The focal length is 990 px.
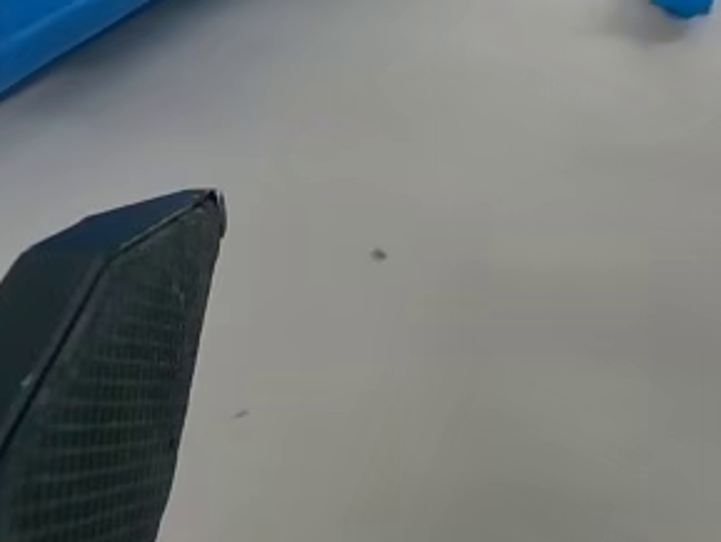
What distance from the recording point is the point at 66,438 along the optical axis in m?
0.069

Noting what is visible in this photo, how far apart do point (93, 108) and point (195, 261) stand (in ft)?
0.395

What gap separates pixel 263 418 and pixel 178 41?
0.102 m

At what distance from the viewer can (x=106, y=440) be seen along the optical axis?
7.5 centimetres

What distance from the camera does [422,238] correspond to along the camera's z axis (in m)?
0.180

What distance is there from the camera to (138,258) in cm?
8.3

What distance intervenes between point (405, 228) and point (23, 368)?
0.388 ft

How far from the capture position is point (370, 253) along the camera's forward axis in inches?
7.00

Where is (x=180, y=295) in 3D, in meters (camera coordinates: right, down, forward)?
(-0.016, 0.002, 0.093)

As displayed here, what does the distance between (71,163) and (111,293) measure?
0.127 metres

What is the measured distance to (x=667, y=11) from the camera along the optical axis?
228mm

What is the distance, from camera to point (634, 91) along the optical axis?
20.9 cm

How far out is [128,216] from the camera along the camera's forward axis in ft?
0.298

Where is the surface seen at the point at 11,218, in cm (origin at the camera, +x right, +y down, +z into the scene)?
(-6.3, -1.0, 18.7)

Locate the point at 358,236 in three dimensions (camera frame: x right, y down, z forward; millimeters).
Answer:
(0, -7, 181)

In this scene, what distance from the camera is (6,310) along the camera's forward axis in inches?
2.93
